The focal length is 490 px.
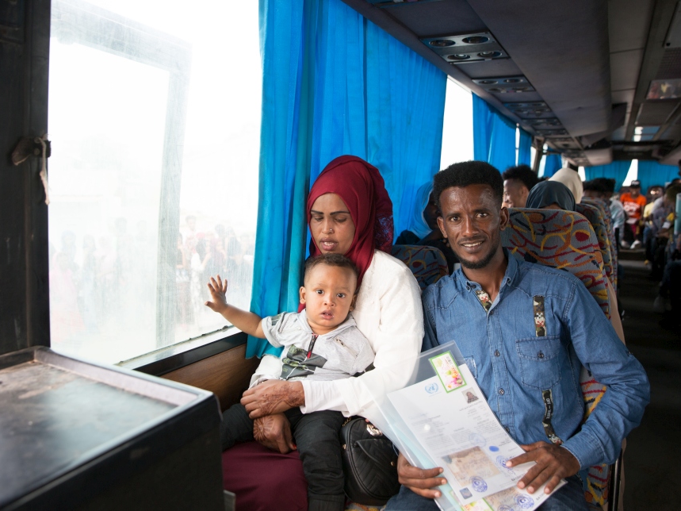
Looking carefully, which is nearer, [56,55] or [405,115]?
[56,55]

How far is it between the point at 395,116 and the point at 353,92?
62 cm

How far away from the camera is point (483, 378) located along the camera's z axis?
1.71 metres

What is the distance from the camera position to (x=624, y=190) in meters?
15.8

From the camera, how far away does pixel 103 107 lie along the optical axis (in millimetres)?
1514

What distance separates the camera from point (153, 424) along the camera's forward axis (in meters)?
0.73

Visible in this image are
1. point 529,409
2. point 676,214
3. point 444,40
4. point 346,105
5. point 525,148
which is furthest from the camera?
point 525,148

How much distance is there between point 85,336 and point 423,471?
1.13 meters

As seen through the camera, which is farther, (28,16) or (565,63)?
(565,63)

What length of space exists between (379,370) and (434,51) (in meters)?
2.47

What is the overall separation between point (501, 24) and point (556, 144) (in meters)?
6.66

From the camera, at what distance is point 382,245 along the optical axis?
7.15 ft

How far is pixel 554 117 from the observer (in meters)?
6.00

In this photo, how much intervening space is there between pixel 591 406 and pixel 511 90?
3.61 m

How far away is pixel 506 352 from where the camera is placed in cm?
169

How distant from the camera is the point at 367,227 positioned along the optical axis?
6.79ft

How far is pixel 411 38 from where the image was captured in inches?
120

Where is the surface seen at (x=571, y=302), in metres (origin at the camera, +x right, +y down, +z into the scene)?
(0.78, 0.16, 1.66)

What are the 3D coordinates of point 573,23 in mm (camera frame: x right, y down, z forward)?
(1380, -1374, 2914)

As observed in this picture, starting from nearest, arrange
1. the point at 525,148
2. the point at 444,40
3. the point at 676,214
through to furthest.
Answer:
the point at 444,40 → the point at 676,214 → the point at 525,148

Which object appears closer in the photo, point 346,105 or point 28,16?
point 28,16

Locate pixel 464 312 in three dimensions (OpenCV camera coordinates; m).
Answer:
(0.46, 0.21, 1.80)

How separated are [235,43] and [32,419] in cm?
164
